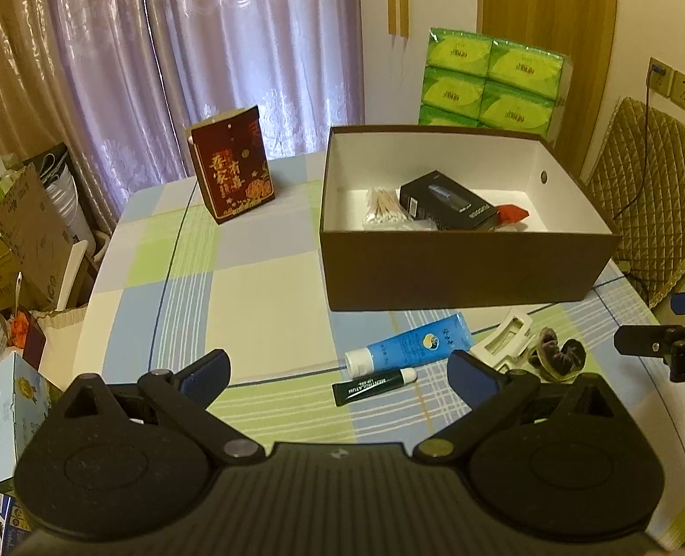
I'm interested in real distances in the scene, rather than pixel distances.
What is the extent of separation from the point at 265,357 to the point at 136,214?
413 millimetres

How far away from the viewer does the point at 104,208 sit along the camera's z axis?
128.1 centimetres

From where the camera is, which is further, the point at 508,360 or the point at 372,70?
the point at 372,70

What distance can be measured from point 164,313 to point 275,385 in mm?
184

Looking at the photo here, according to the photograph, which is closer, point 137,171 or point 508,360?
point 508,360

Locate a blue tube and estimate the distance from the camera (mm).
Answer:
[408, 345], 331 mm

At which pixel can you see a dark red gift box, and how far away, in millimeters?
[232, 169], 440 millimeters

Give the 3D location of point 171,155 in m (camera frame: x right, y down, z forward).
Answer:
(-0.750, -0.538, 1.259)

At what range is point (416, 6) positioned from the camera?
2.201ft

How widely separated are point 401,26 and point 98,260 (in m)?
1.499

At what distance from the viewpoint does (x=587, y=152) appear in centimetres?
79.8

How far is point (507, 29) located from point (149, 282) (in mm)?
827

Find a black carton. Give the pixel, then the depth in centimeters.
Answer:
[446,204], 43.1 centimeters

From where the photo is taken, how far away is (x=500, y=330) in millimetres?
324

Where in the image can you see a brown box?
[467, 272]

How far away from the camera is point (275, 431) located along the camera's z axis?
11.41 inches

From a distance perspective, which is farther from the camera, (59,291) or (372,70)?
(372,70)

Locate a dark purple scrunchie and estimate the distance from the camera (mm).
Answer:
(560, 354), 282 mm

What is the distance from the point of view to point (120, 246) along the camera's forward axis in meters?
0.477

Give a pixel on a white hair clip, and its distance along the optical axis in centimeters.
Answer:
(504, 338), 32.1 centimeters

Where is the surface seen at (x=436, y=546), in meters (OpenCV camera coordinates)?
(0.014, 0.040, 0.036)

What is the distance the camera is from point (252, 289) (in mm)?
409

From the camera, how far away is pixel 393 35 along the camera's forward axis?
84.4cm
